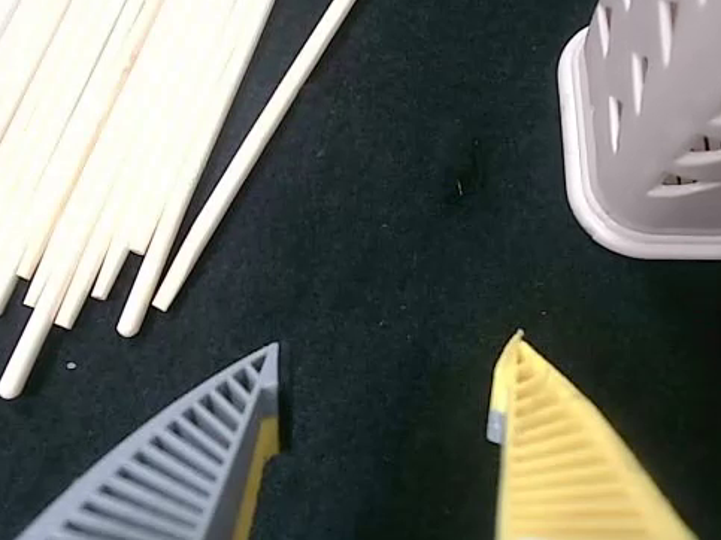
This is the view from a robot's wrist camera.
depth from camera for pixel (605, 88)
Roughly is fine.
17 cm
depth of the black table @ (424, 203)
Roughly is fine.
18 cm
How far off is pixel (605, 88) from the chopsticks @ (82, 114)? Roughly is fine.
14 cm
please estimate depth for the chopsticks @ (82, 114)
Roughly is fine.
20 cm
